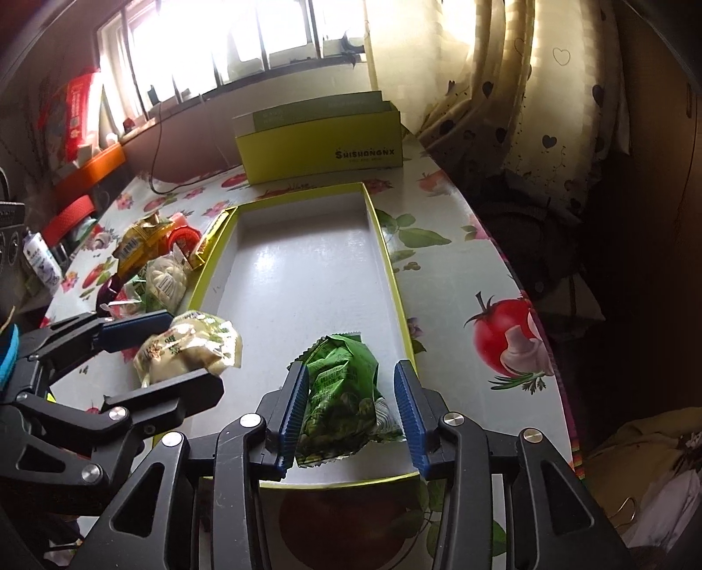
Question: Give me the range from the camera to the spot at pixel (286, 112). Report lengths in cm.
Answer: 33.5

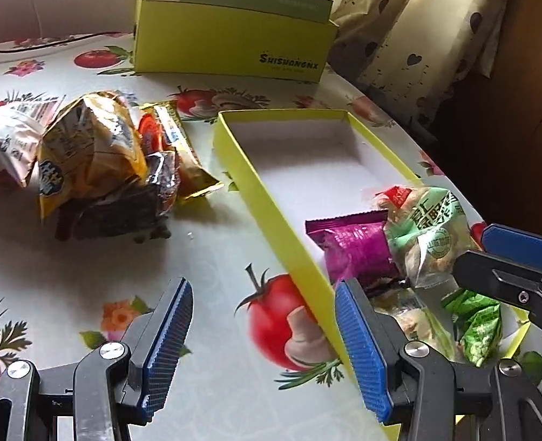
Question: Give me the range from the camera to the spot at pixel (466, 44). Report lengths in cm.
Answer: 71.8

